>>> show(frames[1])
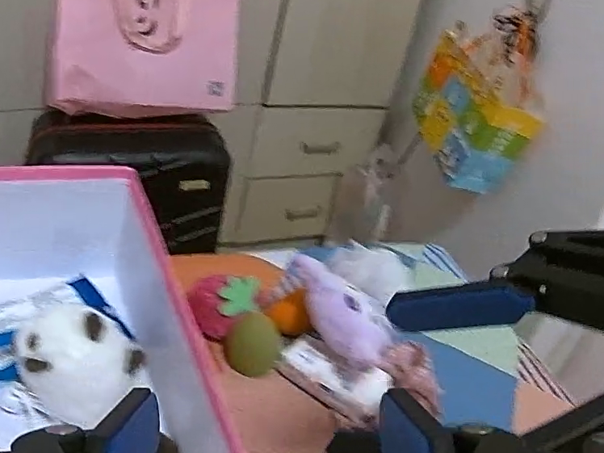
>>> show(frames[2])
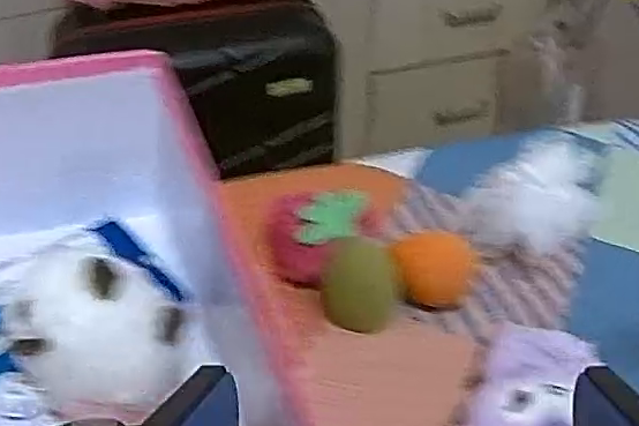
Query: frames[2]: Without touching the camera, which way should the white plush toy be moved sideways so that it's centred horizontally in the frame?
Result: Left
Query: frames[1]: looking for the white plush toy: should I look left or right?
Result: Left
